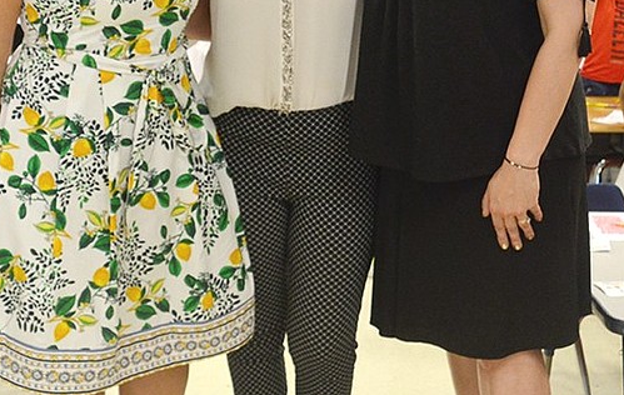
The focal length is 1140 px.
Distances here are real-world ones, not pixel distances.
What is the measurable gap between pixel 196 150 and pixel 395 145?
1.19 feet

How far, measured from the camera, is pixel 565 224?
2.10m

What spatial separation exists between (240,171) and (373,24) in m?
0.39

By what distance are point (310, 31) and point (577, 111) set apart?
19.8 inches

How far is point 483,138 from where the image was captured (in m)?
2.03

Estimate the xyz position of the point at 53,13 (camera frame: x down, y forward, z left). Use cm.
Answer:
(-31, 189, 44)

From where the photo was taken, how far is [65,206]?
1.96m

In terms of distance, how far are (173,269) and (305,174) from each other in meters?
0.31

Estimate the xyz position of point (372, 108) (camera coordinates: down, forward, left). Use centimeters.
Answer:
(-16, 207, -11)

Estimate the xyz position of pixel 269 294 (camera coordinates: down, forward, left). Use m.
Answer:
(0.19, 2.28, 0.08)

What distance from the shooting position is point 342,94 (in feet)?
7.00

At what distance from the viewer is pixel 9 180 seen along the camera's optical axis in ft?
6.39

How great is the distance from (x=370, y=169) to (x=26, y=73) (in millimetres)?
682

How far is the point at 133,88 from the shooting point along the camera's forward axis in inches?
77.1

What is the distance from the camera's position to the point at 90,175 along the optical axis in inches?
77.2

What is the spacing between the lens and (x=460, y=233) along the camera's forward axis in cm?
211

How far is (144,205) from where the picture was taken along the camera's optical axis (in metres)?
2.04

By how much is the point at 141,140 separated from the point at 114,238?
18cm
